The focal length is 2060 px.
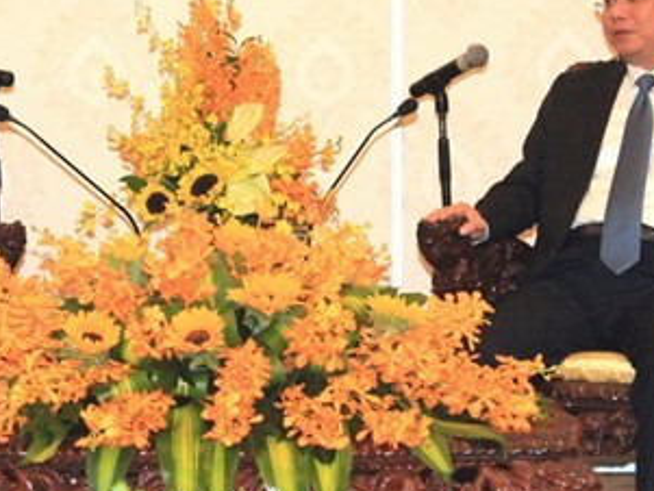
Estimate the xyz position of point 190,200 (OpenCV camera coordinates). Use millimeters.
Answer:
(-280, -91, 4194)

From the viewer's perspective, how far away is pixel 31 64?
5802mm

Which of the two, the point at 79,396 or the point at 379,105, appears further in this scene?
the point at 379,105

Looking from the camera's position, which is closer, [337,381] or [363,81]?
[337,381]

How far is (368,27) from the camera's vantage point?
230 inches

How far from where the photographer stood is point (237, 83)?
4370 mm

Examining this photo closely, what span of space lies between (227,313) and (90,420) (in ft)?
1.04

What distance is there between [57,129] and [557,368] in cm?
191

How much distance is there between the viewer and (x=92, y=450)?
3597mm

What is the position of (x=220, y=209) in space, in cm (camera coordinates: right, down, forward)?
(-22, -7, 421)

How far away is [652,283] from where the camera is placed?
15.9 feet

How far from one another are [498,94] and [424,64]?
23 cm

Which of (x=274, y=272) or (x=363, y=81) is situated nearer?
(x=274, y=272)

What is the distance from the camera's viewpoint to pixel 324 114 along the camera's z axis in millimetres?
5873

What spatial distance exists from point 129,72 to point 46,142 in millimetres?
347

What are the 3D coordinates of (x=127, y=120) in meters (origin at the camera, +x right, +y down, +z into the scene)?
(-0.57, -0.36, 5.84)

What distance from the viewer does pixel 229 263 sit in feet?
12.1

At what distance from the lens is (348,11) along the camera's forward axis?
19.2 ft

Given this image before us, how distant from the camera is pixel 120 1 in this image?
19.0 ft

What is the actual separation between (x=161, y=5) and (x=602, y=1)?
1.23 meters

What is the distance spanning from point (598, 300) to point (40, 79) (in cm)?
184
